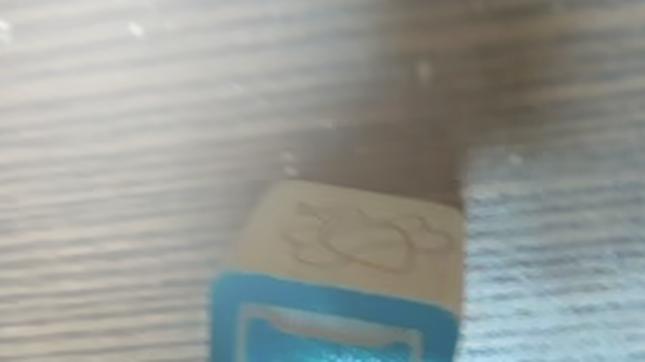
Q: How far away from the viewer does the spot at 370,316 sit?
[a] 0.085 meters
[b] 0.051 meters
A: [a]
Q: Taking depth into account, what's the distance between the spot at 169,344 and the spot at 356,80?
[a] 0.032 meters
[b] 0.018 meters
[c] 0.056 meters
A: [c]
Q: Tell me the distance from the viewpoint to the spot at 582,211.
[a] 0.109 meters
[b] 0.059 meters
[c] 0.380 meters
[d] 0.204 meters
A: [a]
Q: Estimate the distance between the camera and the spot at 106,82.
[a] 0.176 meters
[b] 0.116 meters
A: [b]
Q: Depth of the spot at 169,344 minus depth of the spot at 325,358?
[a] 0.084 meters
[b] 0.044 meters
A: [b]
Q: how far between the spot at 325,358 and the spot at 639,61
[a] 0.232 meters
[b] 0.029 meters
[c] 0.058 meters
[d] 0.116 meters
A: [c]
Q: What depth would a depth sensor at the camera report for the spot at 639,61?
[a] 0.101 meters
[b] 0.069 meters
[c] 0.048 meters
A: [a]
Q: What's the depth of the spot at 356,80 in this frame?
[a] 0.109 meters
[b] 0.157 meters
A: [a]
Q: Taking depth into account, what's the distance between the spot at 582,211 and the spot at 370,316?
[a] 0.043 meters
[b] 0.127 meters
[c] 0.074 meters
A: [a]
